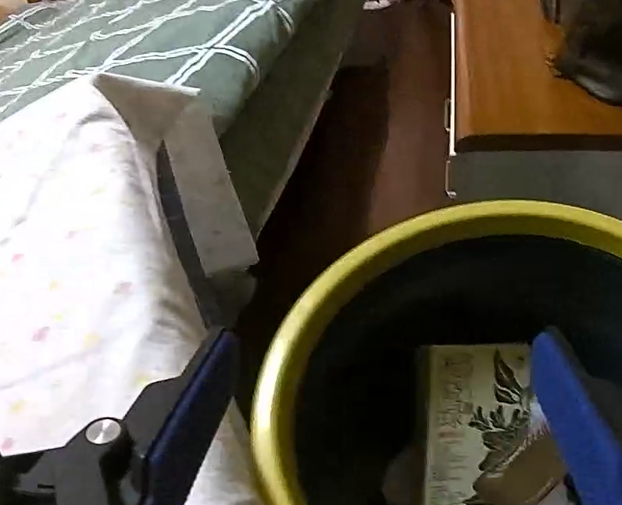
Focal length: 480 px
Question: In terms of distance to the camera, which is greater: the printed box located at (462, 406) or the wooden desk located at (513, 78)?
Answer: wooden desk

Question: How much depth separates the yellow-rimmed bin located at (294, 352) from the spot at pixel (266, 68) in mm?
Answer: 770

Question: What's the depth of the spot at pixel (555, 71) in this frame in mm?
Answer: 588

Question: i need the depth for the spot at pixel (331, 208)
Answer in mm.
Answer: 1470

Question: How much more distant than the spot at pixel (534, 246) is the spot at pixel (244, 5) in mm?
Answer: 823

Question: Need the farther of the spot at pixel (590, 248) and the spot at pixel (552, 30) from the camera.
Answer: spot at pixel (552, 30)

